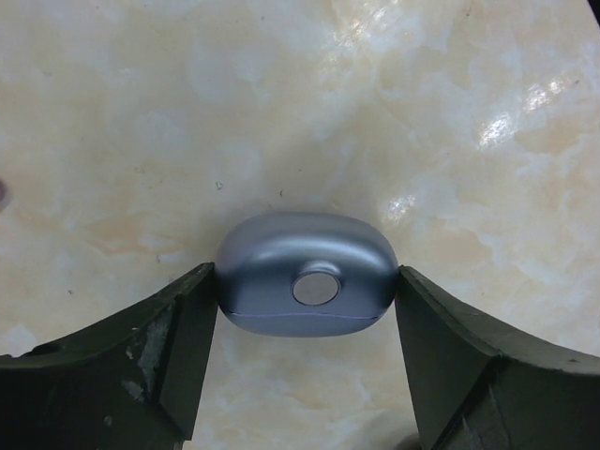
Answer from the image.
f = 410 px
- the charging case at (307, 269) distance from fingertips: 1.0 inches
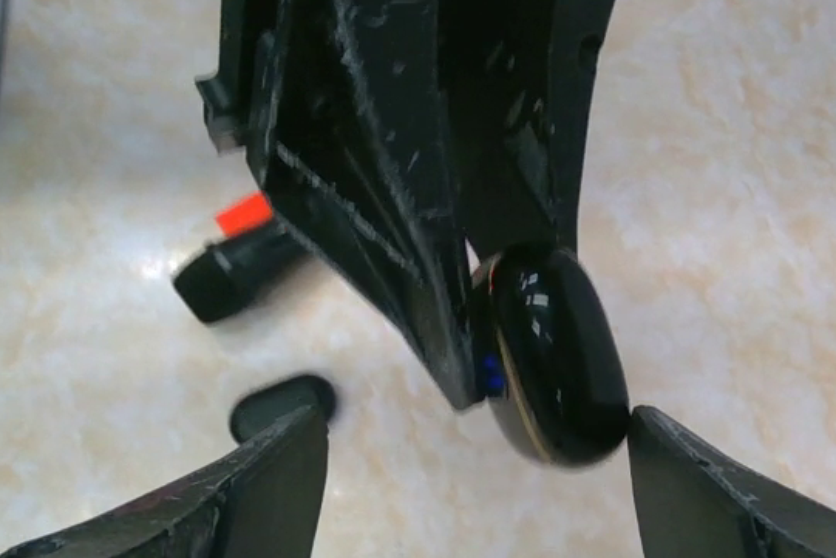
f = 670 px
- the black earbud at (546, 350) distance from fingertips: 0.9 inches
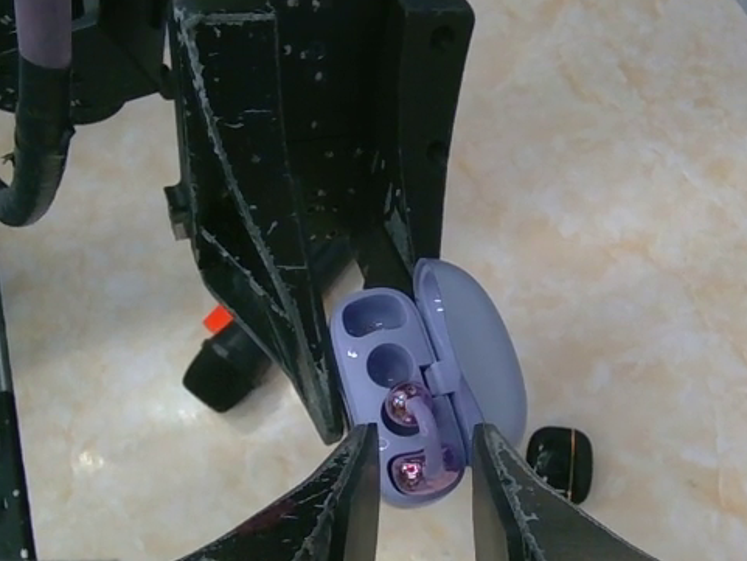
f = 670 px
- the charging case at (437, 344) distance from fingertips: 1.7 inches
